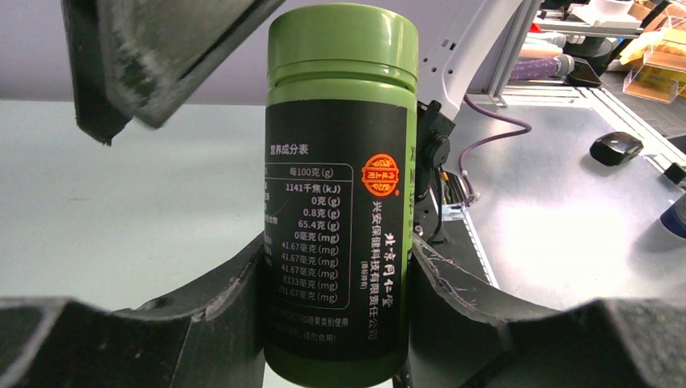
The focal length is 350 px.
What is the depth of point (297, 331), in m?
0.101
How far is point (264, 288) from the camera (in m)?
0.109
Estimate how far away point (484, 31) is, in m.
0.368
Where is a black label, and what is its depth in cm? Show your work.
Pixel: (336, 190)
Endpoints: (338, 100), (338, 360)
Span in the image = 360 - 100 = 260 px
Real span ≈ 7.3 cm
Depth = focal length × real span / span in the image = 350 × 7.3 / 260 = 9.8 cm
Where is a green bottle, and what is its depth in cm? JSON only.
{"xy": [344, 46], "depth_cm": 9.3}
